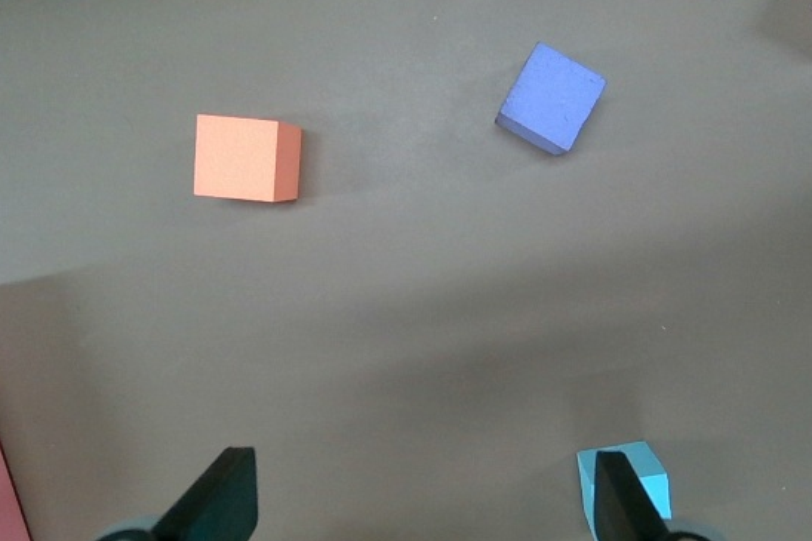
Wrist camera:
Q1. Measure the gap from the fingertips to the orange cube at [246, 157].
[a] 0.320 m [b] 0.605 m
A1. a

Q2. Is the table block at [642, 451] to the gripper's left or to its right?
[a] left [b] right
A2. b

Q3. If we only count the gripper's forward direction, how far is the resting block at [550, 103] from the fingertips?
[a] 0.184 m [b] 0.266 m [c] 0.384 m
A3. b

Q4. Which way should I jog the tool to line it up with the resting block at [550, 103], left or right?
[a] left [b] right
A4. b

Q5. Camera-to-table block at [642, 451] range?
[a] 0.133 m [b] 0.938 m [c] 0.489 m [d] 0.255 m
A5. c

Q6. camera view, up or down, to get the fingers pointed at the resting block at [550, 103]
[a] up [b] down
A6. a

